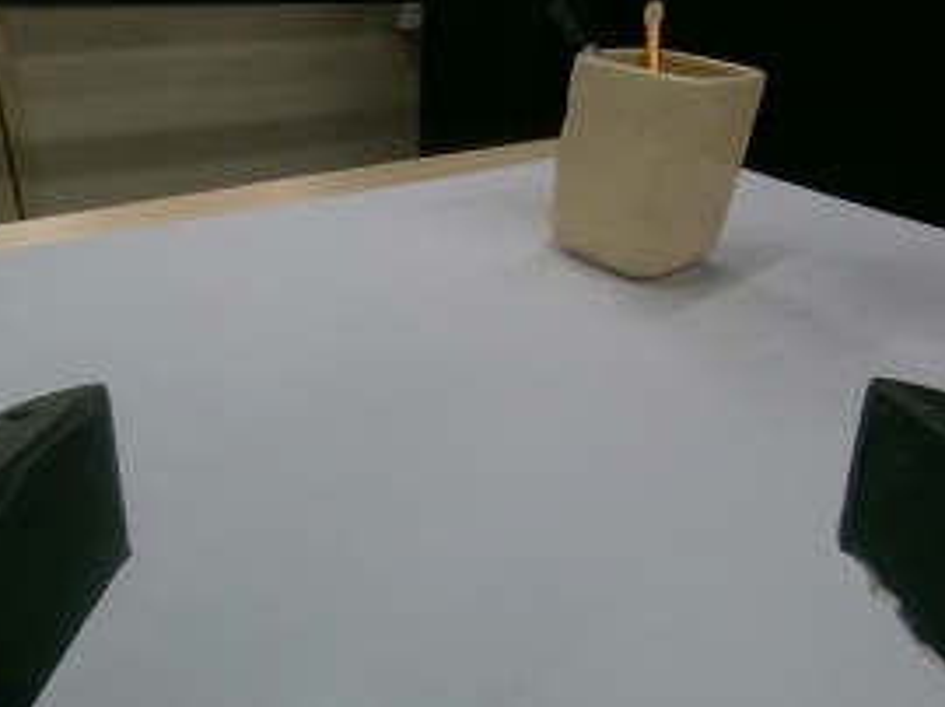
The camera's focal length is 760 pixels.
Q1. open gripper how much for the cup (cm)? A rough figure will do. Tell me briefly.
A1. The cup is approximately 9 centimetres in width.

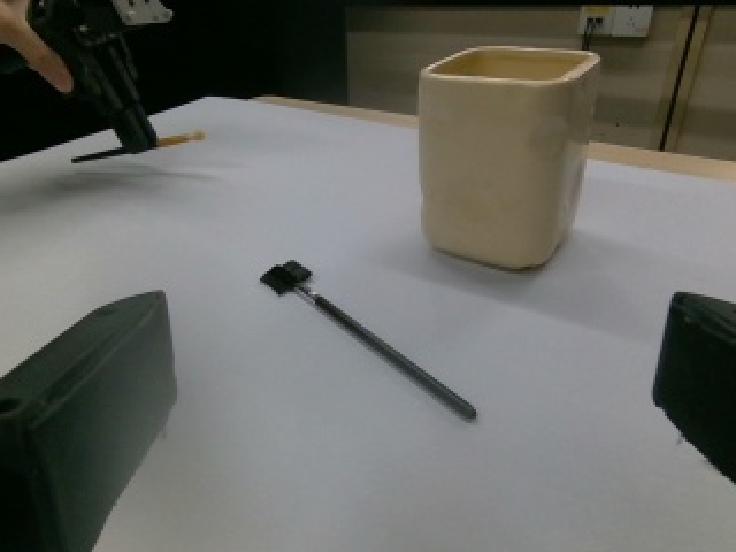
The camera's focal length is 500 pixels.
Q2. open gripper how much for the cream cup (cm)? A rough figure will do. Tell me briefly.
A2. The cream cup is approximately 10 centimetres in width.

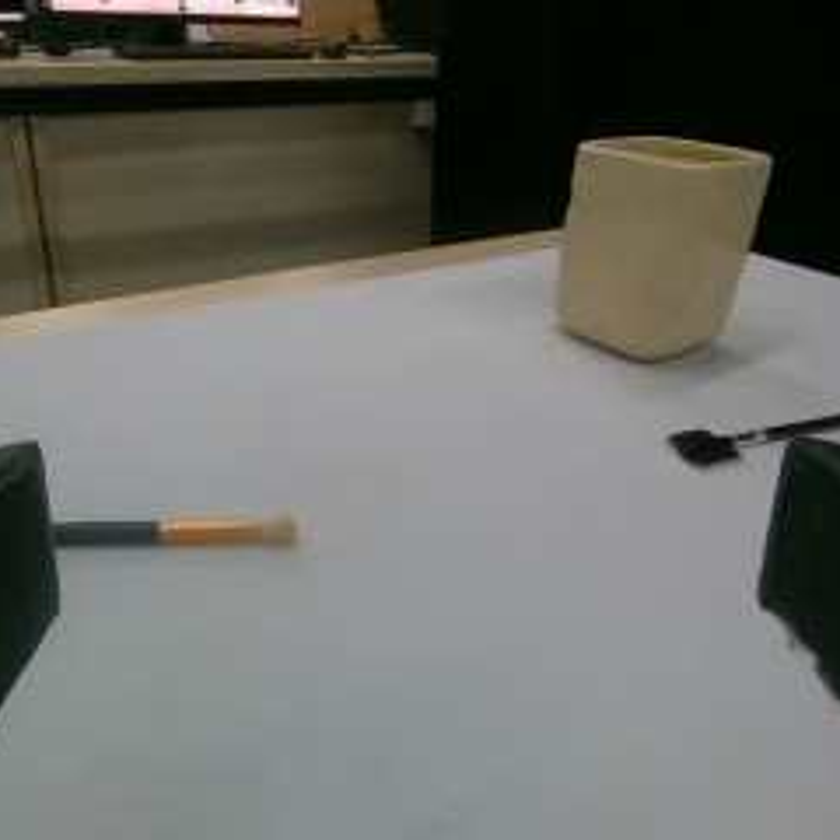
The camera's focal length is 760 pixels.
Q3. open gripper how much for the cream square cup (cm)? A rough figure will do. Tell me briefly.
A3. The cream square cup is approximately 10 centimetres in width.

